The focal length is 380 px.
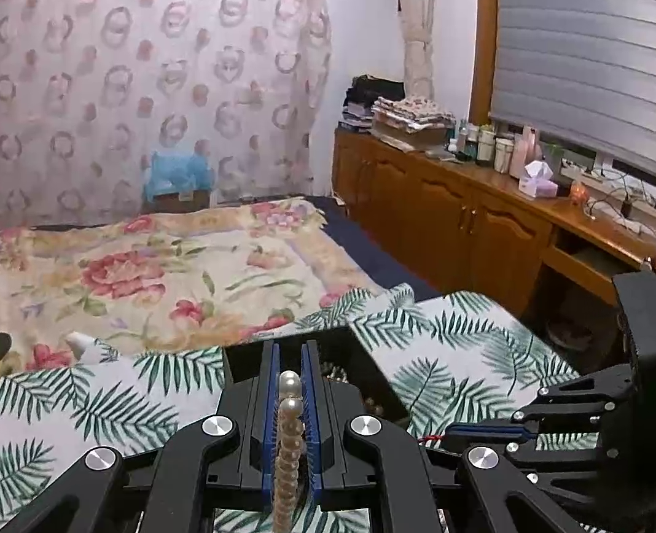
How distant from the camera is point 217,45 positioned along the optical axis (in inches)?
67.61

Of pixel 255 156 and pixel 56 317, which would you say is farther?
pixel 255 156

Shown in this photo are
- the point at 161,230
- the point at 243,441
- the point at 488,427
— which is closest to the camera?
the point at 243,441

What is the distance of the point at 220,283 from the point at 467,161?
1338 mm

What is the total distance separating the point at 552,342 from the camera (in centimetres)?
138.9

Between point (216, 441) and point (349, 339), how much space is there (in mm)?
304

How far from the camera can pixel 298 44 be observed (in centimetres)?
190.1

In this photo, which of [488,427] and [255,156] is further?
[255,156]

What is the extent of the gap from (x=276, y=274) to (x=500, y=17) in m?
1.778

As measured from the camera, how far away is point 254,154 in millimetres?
2087

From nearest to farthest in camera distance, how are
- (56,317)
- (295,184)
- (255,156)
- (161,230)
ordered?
(56,317) → (161,230) → (255,156) → (295,184)

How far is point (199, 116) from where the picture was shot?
1.869m

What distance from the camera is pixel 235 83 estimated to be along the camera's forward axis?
1.865m

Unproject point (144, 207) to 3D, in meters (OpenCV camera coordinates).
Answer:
(-1.001, -0.325, 1.885)

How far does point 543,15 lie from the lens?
4.330ft

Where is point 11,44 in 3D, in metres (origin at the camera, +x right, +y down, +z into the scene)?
(-1.552, -1.126, 1.138)

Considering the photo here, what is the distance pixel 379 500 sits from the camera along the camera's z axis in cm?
6.7

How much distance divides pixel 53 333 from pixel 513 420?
93.9 centimetres

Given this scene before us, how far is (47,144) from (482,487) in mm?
2159

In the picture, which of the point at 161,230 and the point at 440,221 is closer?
the point at 161,230

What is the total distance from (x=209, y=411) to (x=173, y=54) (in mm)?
1937

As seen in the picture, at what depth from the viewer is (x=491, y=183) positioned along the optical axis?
1.412m

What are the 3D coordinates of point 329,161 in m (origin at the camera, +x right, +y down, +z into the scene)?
(0.016, -0.670, 2.368)
